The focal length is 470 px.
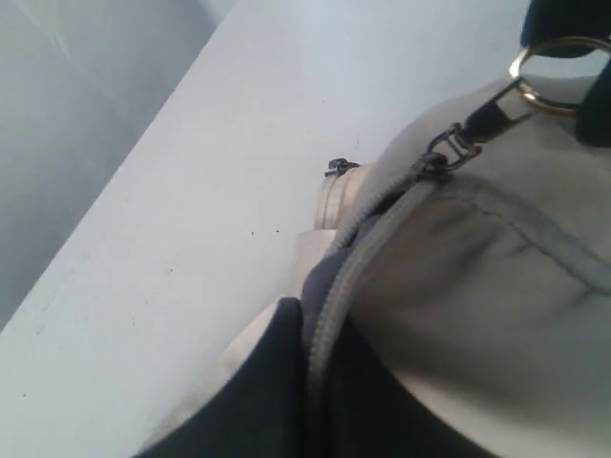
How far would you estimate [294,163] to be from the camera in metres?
0.433

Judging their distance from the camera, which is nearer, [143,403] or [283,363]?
[283,363]

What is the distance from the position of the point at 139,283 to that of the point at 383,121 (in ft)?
0.850

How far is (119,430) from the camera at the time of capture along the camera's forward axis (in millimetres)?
336

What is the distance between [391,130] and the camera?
0.419 metres

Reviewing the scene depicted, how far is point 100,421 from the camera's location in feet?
1.133

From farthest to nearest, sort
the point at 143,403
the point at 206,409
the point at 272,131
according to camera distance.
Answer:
the point at 272,131 → the point at 143,403 → the point at 206,409

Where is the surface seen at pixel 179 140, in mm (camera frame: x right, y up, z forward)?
(-134, 73, 509)

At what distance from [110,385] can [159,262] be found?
4.09 inches

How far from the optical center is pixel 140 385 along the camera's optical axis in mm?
351

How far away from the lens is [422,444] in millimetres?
61

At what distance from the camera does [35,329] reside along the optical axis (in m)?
0.416

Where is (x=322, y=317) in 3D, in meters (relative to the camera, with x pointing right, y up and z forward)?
(0.004, -0.024, 0.102)

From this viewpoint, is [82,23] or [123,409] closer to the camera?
[123,409]

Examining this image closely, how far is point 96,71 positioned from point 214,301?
333 mm

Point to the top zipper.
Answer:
(334, 287)

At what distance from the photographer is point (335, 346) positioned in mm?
90

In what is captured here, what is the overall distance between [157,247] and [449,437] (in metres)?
0.394
